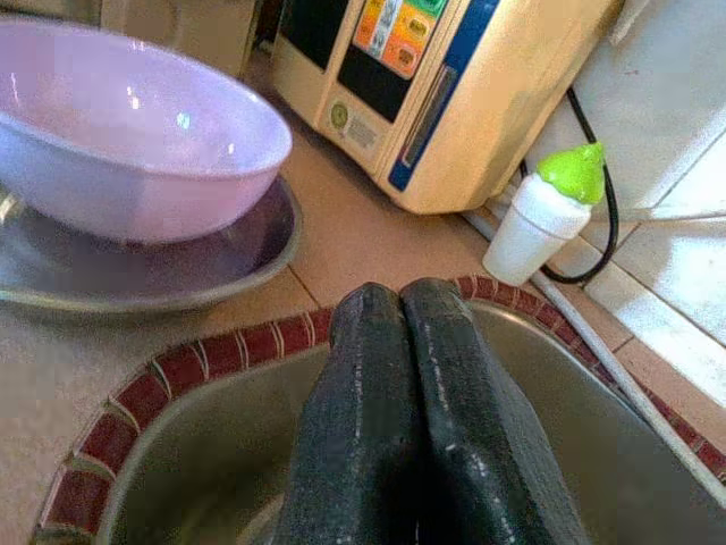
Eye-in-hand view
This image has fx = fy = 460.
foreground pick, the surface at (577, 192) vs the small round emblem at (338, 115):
the surface at (577, 192)
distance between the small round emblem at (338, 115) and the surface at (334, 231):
0.105 meters
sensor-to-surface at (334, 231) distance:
0.312 meters
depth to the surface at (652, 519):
0.296 meters
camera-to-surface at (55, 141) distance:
0.153 meters
